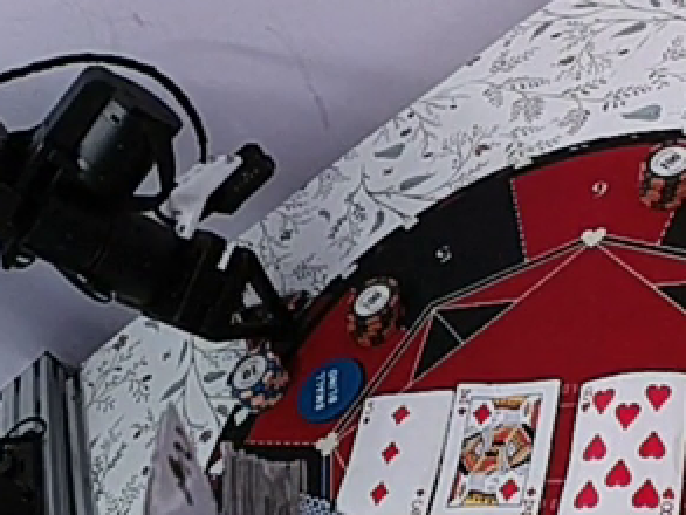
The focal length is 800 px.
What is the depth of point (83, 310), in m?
0.797
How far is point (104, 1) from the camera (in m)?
0.642
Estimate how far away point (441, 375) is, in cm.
46.7
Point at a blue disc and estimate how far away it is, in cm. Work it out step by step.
Position in the image: (335, 385)
Edges: (303, 417), (357, 363)
Apparent size = sqrt((357 - 303)^2 + (417 - 363)^2) = 76 px
Actual size: about 5.0 cm
Distance = focal length * actual size / apparent size = 800 * 5.0 / 76 = 52.6 cm
